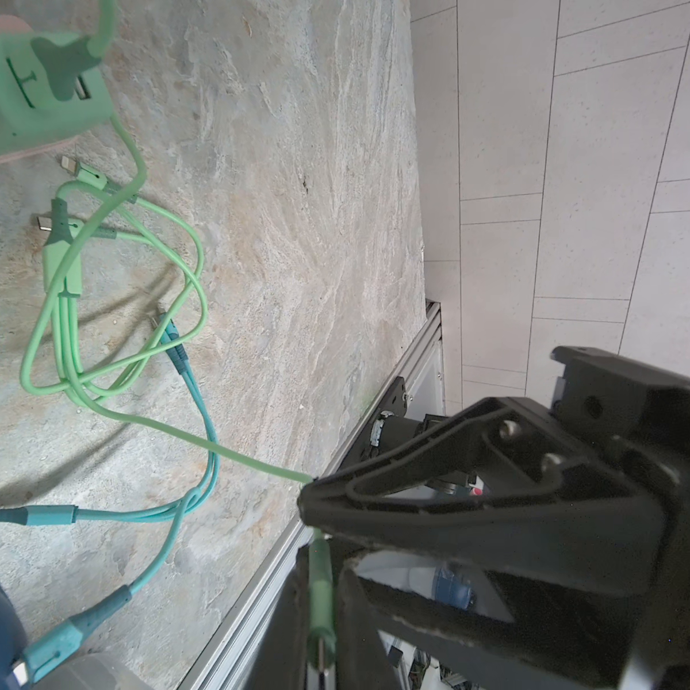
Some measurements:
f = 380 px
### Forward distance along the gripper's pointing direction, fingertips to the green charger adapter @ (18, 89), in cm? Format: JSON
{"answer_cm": 8.2}

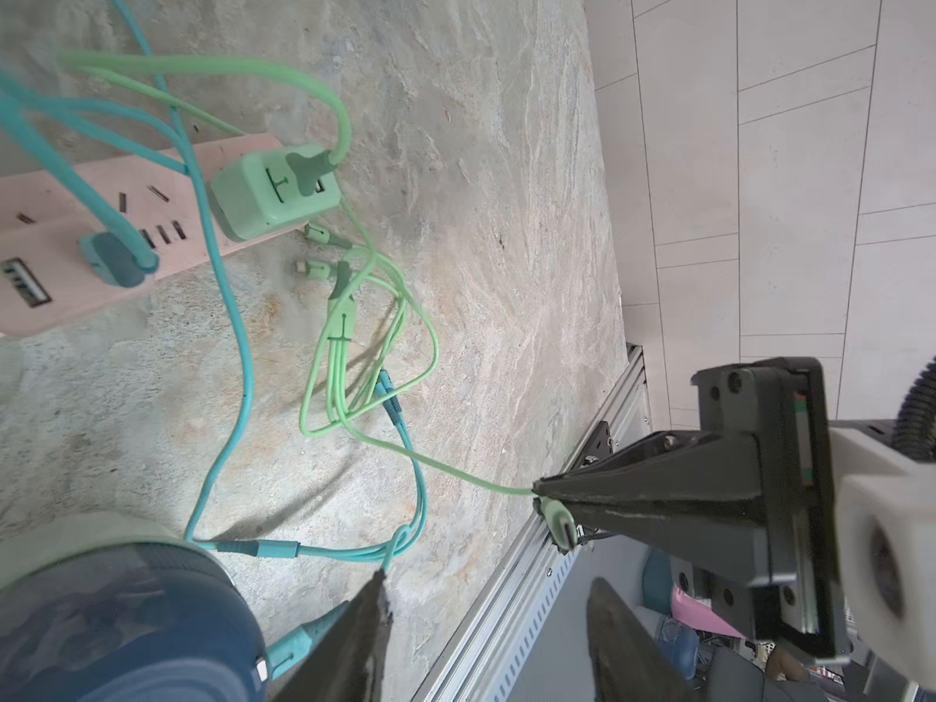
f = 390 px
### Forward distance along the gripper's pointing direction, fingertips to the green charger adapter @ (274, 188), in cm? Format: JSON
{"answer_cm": 10.9}

